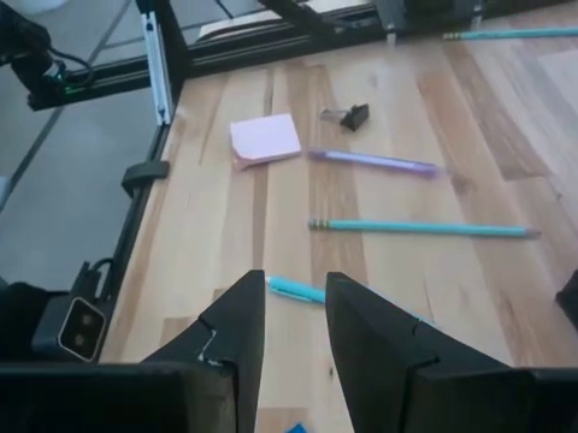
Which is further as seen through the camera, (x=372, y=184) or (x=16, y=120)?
(x=16, y=120)

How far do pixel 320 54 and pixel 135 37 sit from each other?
2691 mm

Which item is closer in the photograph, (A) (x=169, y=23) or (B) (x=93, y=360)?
(B) (x=93, y=360)

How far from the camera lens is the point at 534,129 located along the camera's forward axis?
39.8 cm

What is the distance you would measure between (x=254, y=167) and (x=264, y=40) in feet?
0.86

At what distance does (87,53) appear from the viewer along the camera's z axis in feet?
9.01

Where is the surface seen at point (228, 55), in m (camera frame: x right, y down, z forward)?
(-0.094, -0.245, 0.587)

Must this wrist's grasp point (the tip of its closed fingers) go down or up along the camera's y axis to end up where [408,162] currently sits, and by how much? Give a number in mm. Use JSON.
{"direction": "up", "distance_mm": 72}

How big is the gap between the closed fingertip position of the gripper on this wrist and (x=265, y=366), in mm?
209

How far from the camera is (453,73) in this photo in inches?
18.77

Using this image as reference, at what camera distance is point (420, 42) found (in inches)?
20.99

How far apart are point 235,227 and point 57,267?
1414 millimetres

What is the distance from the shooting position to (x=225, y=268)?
1.172 feet

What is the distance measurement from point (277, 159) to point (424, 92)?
191mm

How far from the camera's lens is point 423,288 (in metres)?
0.31

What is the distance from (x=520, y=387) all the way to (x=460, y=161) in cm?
38.3

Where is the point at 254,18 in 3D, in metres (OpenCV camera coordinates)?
(-0.059, -0.334, 0.653)

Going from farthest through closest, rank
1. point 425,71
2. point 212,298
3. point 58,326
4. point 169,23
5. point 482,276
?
point 169,23 → point 425,71 → point 212,298 → point 482,276 → point 58,326

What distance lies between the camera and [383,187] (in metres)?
0.39

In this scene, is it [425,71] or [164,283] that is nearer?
[164,283]

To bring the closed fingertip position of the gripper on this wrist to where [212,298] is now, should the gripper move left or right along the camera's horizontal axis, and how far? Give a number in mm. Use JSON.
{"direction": "left", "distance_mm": 70}

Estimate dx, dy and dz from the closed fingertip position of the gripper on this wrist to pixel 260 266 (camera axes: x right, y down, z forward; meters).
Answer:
(-0.028, 0.026, 0.242)

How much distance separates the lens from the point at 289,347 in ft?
0.99

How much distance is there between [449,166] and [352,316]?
0.34 meters

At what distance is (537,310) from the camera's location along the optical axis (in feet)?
0.94

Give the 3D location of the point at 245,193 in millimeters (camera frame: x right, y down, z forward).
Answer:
(-48, -25, 414)

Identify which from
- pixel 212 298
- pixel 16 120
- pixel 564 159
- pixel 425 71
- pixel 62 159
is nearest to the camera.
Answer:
pixel 212 298
